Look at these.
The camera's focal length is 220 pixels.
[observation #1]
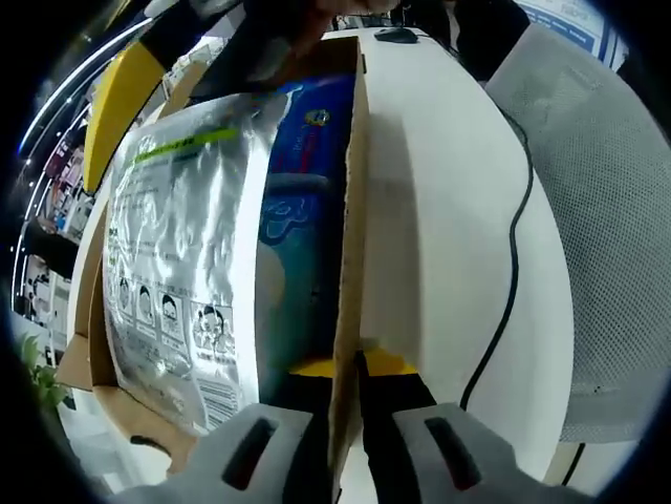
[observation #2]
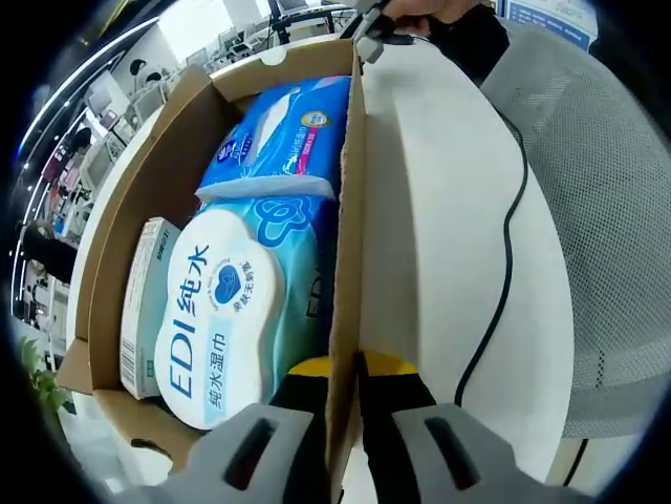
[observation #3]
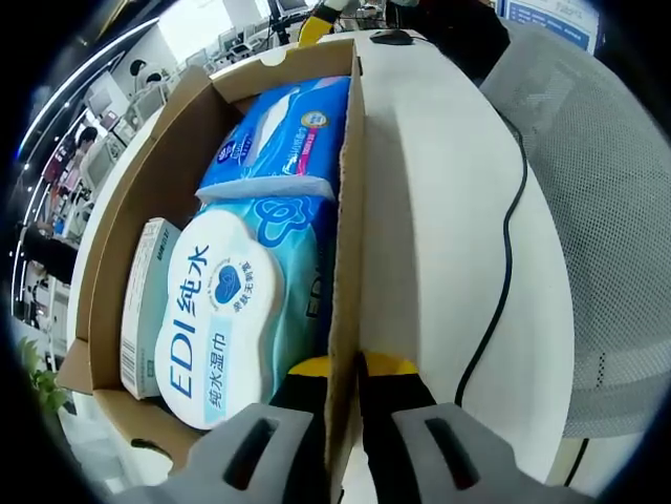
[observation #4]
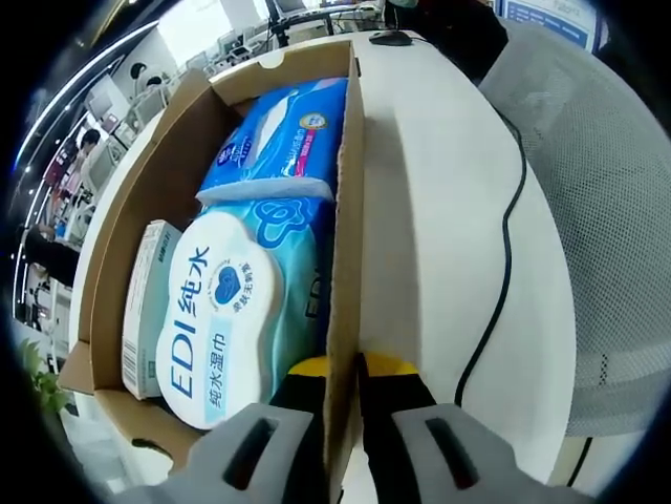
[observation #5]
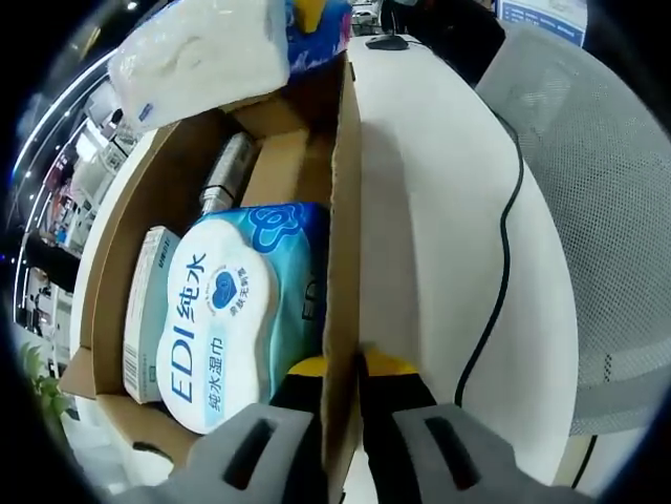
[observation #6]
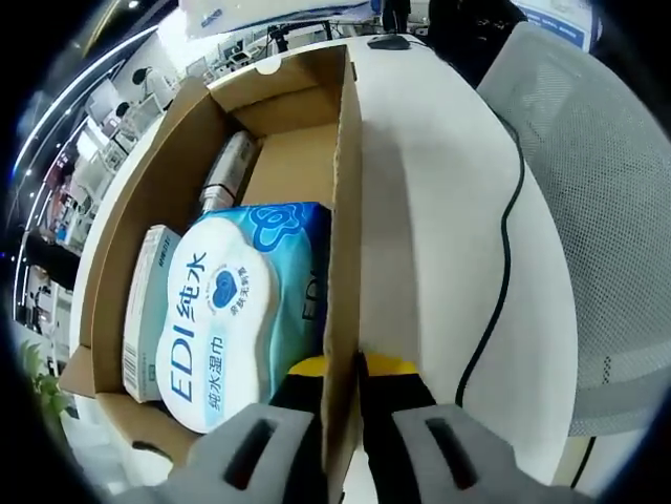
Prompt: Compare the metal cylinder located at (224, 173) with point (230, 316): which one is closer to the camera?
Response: Point (230, 316)

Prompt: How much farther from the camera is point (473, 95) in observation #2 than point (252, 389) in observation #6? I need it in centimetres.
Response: 14.0cm

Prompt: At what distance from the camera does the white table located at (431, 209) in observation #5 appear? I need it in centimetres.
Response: 14.8cm

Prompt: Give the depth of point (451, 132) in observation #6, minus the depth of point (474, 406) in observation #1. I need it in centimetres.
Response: 8.4cm

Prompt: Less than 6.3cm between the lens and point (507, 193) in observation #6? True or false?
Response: False

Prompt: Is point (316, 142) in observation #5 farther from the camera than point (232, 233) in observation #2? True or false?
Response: True

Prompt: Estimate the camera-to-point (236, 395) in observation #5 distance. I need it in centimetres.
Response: 6.5cm

